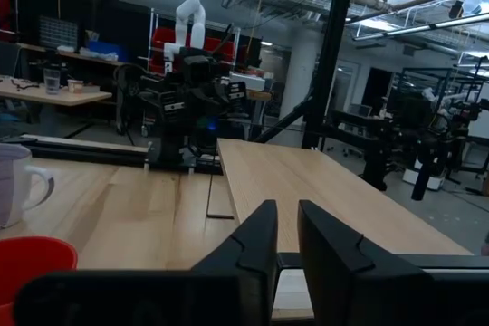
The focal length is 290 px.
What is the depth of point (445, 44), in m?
4.507
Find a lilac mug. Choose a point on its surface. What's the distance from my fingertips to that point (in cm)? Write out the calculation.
Where the fingertips would meet: at (292, 217), depth: about 11.0 cm
Lilac mug: at (4, 170), depth: about 38.8 cm
Forward = object depth - fingertip depth = 38.8 - 11.0 = 27.8 cm
Right of the fingertips: about -35.8 cm
Down from the fingertips: about -1.2 cm
Total distance = sqrt(forward^2 + right^2 + down^2) = sqrt(27.8^2 + (-35.8)^2 + (-1.2)^2) = 45.3 cm
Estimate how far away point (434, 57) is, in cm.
459.8
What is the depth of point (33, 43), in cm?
361.1
